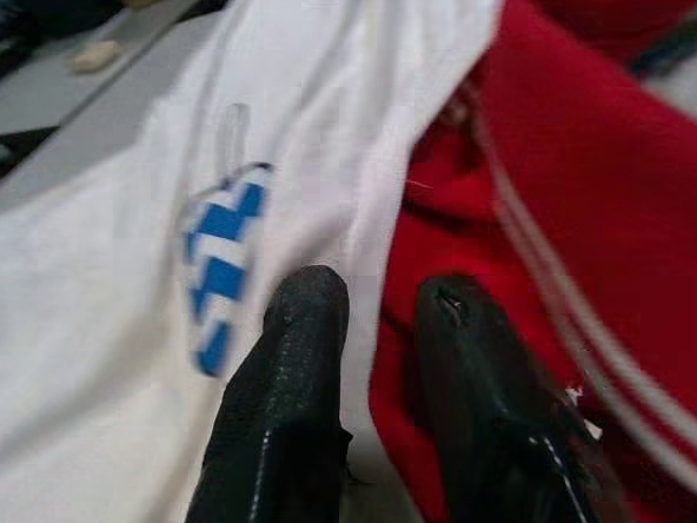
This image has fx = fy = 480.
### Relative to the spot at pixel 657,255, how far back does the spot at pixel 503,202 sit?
Approx. 0.033 m

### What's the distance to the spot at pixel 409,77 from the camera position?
Approx. 0.141 m

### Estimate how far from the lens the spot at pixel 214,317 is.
Approx. 0.116 m

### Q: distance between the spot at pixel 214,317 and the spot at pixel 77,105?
Approx. 0.604 m

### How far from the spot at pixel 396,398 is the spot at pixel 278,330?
Approx. 0.036 m

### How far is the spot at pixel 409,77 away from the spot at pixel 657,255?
Approx. 0.093 m

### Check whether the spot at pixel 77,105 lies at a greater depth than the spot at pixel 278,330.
Yes

